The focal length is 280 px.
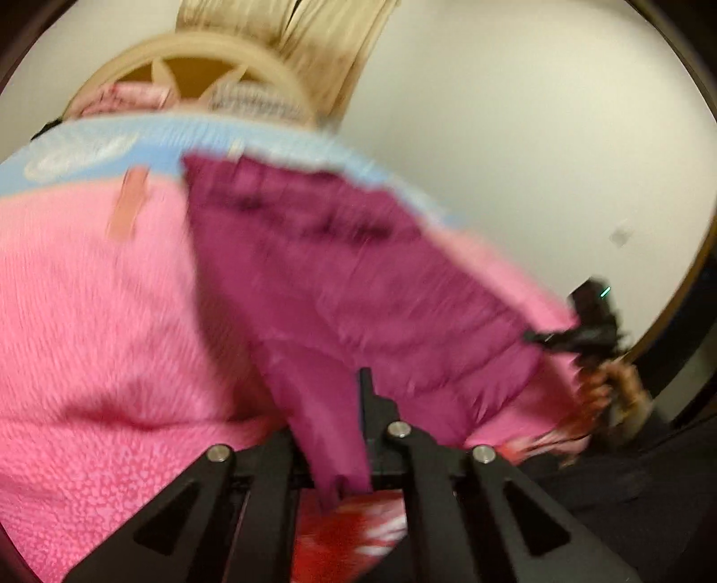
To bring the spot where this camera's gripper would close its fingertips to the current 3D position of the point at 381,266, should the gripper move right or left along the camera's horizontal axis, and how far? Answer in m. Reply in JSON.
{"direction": "right", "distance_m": 0.034}

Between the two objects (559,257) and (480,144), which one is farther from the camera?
(480,144)

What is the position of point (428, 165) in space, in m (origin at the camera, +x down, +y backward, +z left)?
(-1.001, -1.732, -0.560)

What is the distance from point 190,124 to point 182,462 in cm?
96.9

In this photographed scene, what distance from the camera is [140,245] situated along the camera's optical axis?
0.225m

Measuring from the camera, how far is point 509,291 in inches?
21.04

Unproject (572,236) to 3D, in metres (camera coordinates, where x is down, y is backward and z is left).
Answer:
(-0.357, -1.043, -1.148)

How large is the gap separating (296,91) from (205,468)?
2096 mm

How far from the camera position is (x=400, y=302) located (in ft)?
0.829

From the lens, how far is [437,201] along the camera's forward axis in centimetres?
175.6

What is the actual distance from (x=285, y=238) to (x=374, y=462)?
22.8 cm

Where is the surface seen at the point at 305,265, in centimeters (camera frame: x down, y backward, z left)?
(-3.5, -23.7, 3.9)

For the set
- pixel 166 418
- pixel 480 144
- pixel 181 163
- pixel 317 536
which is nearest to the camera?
pixel 317 536

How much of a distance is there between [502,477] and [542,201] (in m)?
1.599

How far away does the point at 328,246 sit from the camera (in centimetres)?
27.8

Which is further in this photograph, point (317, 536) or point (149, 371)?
point (149, 371)

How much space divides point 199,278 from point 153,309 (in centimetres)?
5.5

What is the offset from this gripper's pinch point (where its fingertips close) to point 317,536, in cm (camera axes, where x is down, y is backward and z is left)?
(12.0, -0.5, 2.2)

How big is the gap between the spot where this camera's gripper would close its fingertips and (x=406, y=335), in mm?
101

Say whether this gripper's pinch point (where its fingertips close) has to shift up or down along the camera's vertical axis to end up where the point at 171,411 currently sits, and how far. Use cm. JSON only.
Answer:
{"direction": "down", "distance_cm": 4.4}

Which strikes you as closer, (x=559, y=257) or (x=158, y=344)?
(x=158, y=344)

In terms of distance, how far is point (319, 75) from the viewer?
1441 millimetres

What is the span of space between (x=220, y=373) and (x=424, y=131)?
6.894ft

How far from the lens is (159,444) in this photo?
0.481 feet

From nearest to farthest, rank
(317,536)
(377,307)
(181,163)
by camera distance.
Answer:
(317,536), (377,307), (181,163)

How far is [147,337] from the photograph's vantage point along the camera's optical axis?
0.173 m

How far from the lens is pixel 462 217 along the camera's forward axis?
162.7 centimetres
